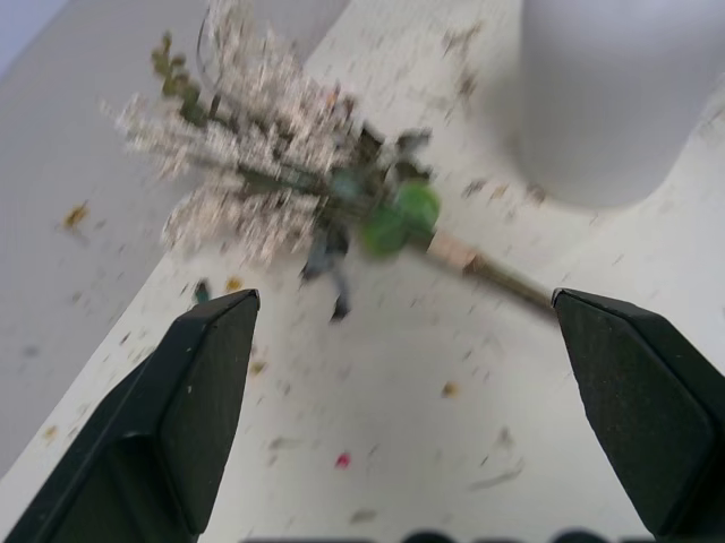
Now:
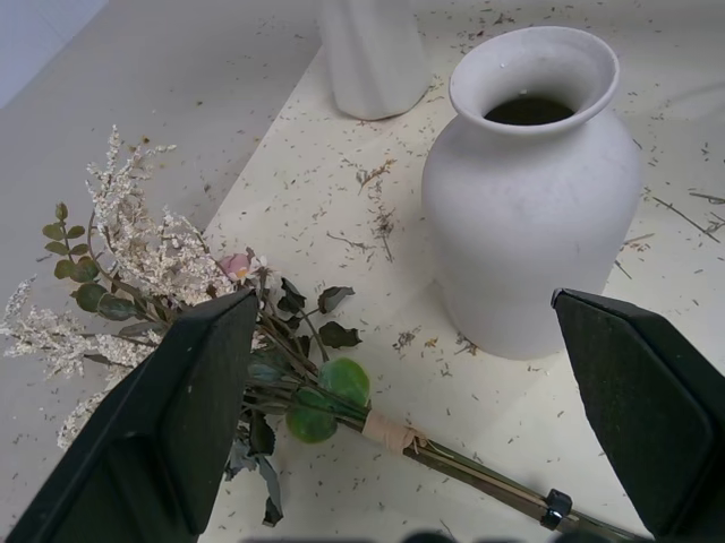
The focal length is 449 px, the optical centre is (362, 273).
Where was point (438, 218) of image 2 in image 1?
[537, 24]
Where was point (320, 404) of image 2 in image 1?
[392, 221]
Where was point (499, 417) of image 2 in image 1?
[557, 258]
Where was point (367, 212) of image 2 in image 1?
[452, 69]
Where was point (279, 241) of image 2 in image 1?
[361, 94]
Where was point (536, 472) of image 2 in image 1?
hidden
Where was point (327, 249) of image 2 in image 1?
[408, 103]
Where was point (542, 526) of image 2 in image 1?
hidden
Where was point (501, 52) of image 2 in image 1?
out of view
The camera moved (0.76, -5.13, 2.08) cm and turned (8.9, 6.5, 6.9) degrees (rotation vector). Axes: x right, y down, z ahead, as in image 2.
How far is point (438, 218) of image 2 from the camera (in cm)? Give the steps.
Same point in image 1: (537, 24)
Lens distortion: small
Without the rotation = (537, 24) rotated by (-8.9, -6.5, -6.9) degrees = (447, 101)
Shift in y = 101 − 218 = -117 px
Pixels from centre = 101 − 273 = -172 px
Depth = (focal length × move down − pixels from centre × move ahead) ÷ shift = (449 × (-5.13) − (-172) × 2.08) ÷ (-117) = (-2303.37 − (-357.76)) ÷ (-117) = -1945.61 ÷ (-117) = 16.6 cm
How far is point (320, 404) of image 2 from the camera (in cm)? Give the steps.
Same point in image 1: (392, 221)
Lens distortion: small
Without the rotation = (392, 221) rotated by (-8.9, -6.5, -6.9) degrees = (339, 291)
Shift in y = 291 − 404 = -113 px
Pixels from centre = 291 − 273 = 18 px
Depth = (focal length × move down − pixels from centre × move ahead) ÷ shift = (449 × (-5.13) − 18 × 2.08) ÷ (-113) = (-2303.37 − 37.44) ÷ (-113) = -2340.81 ÷ (-113) = 20.7 cm
